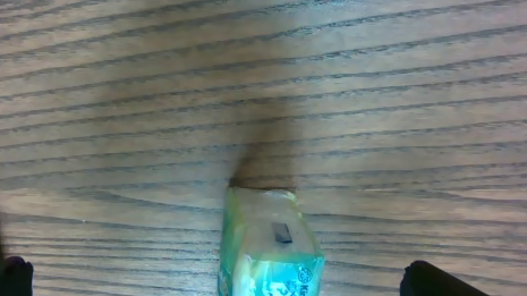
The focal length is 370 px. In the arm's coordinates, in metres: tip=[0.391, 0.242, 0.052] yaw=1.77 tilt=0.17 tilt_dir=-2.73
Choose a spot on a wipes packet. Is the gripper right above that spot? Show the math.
Wipes packet: at (271, 254)
Going straight down, the gripper lands at: (227, 252)
Gap right in the image ~ 0.012 m
Gap up in the image ~ 0.004 m
Image right, in the arm's axes = (cos(yaw), sin(yaw)) = (cos(1.77), sin(1.77)) = (-0.198, 0.980)
Image up, in the arm's axes = (-sin(yaw), cos(yaw)) = (-0.980, -0.198)
Move = gap right * image right + gap up * image up = 0.012 * (-0.198, 0.980) + 0.004 * (-0.980, -0.198) = (-0.006, 0.011) m
Target = tip + move = (0.391, 0.242) + (-0.006, 0.011) = (0.385, 0.253) m
Length of the move = sqrt((-0.006)**2 + 0.011**2) = 0.013 m
Lined up (within 0.02 m)? 0.013 < 0.02, so yes
